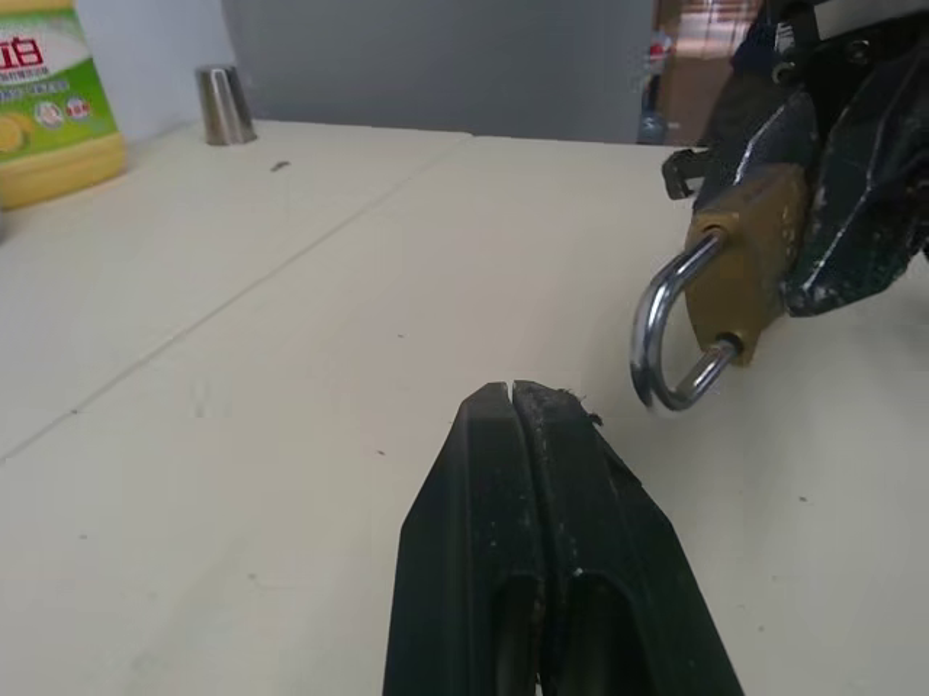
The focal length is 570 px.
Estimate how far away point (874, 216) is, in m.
0.10
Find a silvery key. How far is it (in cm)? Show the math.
Position in the image: (227, 119)
Edges: (202, 107), (244, 101)
Span in the image = √((244 - 202)² + (107 - 101)²) = 42 px
Actual span ≈ 4.5 cm
Distance = focal length × actual span / span in the image = 570 × 4.5 / 42 = 61.1 cm
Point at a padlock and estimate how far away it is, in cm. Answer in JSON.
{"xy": [743, 238], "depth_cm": 9.0}
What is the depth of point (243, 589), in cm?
17.9
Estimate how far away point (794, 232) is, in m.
0.10
